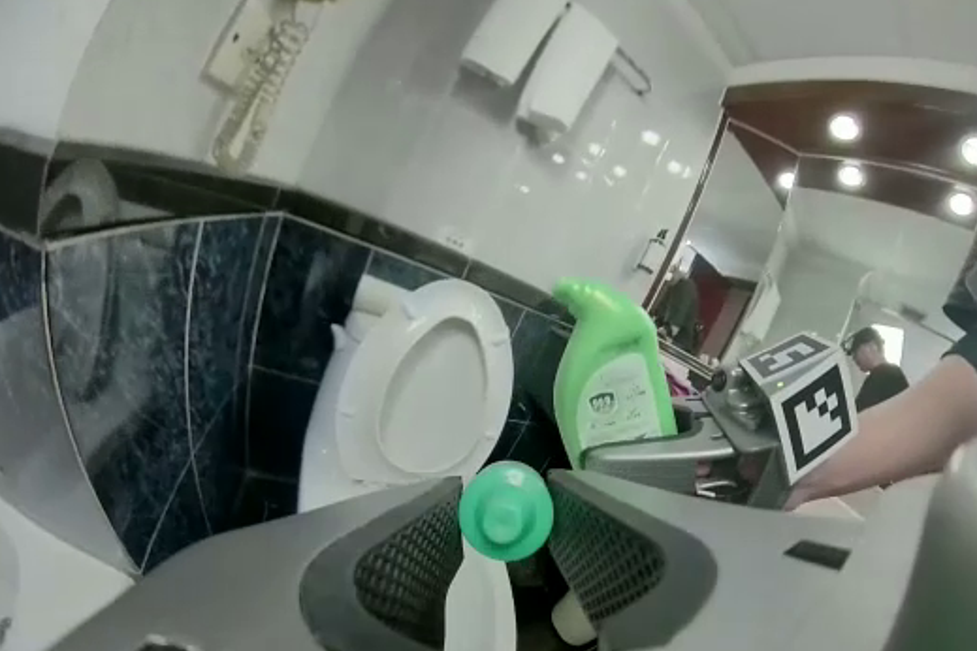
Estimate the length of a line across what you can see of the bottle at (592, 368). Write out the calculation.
Real size ~ 7.3 cm
Opposite edges: (555, 377), (660, 354)
Apparent size = sqrt((660 - 555)**2 + (377 - 354)**2) = 107 px
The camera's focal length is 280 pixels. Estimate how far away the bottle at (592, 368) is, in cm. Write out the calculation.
Depth = focal length * real size / apparent size = 280 * 7.3 / 107 = 19.1 cm
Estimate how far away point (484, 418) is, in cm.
60.2
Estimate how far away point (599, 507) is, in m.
0.076
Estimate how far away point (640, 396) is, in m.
0.178
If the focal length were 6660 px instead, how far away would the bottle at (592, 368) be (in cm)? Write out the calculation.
Depth = focal length * real size / apparent size = 6660 * 7.3 / 107 = 454.4 cm
